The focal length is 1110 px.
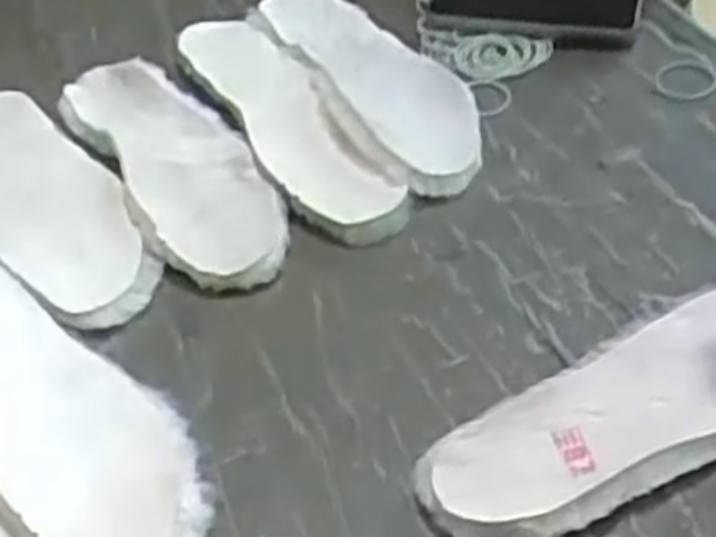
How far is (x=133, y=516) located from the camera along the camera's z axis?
1.795 feet

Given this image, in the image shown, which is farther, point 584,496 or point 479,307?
point 479,307

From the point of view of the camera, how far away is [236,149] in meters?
0.752

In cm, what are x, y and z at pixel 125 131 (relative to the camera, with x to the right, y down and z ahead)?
(-16.1, -9.5, 76.6)

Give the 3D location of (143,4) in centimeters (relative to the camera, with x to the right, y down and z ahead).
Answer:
(-17.4, -21.4, 89.5)

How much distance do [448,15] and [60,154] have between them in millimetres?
299

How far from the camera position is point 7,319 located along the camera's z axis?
2.114ft

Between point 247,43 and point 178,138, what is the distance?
114mm

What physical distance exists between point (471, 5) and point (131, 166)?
28.3 centimetres

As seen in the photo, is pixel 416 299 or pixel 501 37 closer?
pixel 416 299

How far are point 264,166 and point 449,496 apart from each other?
27.5 centimetres

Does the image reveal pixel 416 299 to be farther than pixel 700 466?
Yes

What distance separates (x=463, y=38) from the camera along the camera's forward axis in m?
0.810

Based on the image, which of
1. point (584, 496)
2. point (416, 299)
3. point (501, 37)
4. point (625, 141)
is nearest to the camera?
point (584, 496)

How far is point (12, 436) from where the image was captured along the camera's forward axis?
57.6 cm

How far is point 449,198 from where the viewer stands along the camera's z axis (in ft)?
2.315

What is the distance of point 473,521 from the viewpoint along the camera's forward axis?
0.521m

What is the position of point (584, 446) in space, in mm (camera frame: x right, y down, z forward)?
(111, 87, 548)

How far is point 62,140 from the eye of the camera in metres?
0.787

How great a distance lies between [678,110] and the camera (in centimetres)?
75.9

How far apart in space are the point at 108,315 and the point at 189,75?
9.51 inches

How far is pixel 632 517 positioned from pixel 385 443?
0.131 metres

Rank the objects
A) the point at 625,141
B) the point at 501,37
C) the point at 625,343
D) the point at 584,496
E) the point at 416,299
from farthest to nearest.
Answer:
the point at 501,37
the point at 625,141
the point at 416,299
the point at 625,343
the point at 584,496
